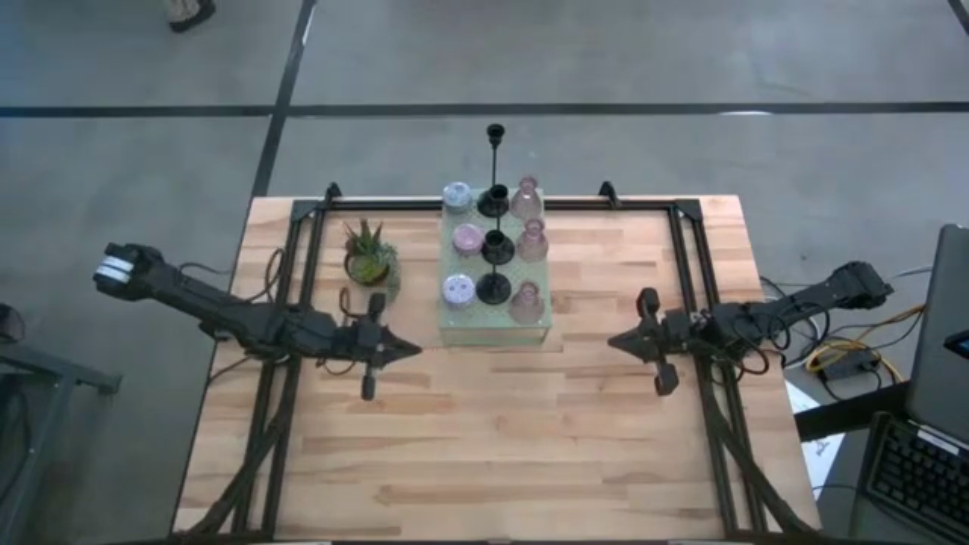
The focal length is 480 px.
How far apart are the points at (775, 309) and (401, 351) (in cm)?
66.3
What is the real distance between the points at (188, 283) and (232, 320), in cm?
8.5
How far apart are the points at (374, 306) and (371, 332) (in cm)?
7.6
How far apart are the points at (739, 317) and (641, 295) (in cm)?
17.5
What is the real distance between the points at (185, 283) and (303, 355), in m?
0.211
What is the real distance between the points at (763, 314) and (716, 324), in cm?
13.5
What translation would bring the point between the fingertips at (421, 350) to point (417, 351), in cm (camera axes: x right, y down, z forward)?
-0.7, 0.1, -1.0
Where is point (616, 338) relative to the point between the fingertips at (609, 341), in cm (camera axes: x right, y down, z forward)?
1.2, -0.6, -0.5
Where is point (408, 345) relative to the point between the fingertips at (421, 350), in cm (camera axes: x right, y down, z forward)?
-2.2, -1.0, -1.2
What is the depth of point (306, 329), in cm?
72.9
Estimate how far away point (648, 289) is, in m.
0.881
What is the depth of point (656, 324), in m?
0.855
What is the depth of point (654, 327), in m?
0.853
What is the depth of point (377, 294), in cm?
85.0
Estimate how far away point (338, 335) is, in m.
0.808
